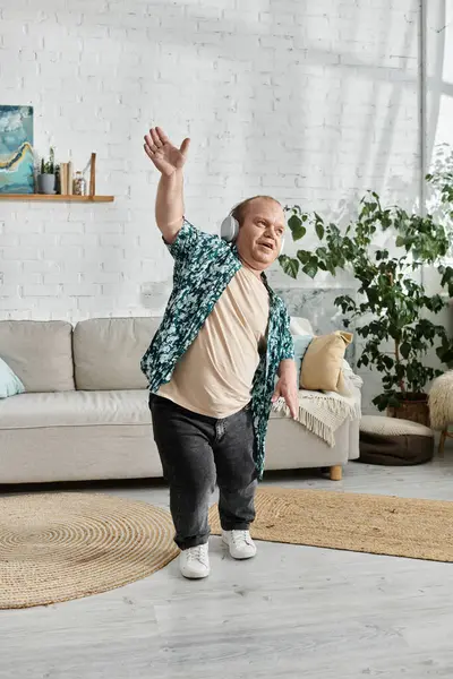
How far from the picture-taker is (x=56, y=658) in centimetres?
196

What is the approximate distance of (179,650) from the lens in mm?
1989

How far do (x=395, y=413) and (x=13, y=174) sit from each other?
2549 millimetres

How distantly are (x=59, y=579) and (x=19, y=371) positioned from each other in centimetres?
180

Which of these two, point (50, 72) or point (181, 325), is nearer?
point (181, 325)

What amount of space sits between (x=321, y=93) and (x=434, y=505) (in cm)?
268

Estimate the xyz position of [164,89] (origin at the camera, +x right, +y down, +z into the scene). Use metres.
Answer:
(-0.35, -1.44, 4.66)

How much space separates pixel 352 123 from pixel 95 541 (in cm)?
316

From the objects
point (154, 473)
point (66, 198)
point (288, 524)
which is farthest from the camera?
point (66, 198)

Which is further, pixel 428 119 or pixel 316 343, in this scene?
pixel 428 119

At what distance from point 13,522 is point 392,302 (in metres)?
2.42

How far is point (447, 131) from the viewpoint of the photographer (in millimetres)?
4992

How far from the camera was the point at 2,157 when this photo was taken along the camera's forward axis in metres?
4.42

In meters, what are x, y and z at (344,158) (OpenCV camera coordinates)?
(0.72, -1.10, 4.93)

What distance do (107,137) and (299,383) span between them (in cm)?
182

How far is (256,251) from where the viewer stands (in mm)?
2514

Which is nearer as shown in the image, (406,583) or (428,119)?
(406,583)

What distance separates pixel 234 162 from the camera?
4.78 m

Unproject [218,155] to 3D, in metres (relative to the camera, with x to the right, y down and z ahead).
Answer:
(-0.05, -1.08, 4.75)

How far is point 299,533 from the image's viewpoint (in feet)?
9.62

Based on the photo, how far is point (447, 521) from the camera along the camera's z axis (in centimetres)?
309

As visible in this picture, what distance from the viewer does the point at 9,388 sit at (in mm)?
3900

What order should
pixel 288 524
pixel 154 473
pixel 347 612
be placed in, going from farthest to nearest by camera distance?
pixel 154 473
pixel 288 524
pixel 347 612
